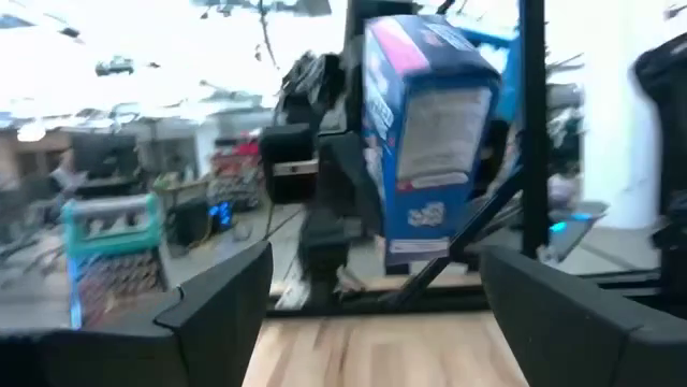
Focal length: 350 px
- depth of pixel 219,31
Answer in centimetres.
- 401.4 cm.
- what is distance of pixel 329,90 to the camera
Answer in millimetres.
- 359 mm.
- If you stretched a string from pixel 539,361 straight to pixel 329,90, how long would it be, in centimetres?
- 32.2 cm.
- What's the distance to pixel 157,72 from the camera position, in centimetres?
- 399.8 cm.
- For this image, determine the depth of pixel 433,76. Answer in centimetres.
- 13.4 cm.
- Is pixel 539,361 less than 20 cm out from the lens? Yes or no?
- Yes.
